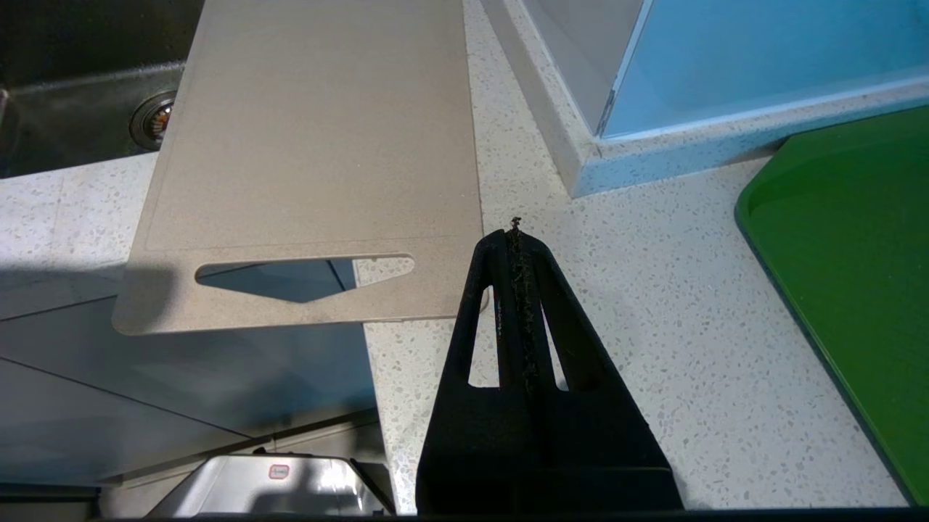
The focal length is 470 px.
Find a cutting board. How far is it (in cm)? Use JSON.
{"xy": [317, 165], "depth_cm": 36.5}
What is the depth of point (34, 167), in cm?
60.8
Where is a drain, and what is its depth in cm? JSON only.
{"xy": [153, 113], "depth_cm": 66.0}
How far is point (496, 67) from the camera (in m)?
0.418
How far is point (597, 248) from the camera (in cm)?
34.2
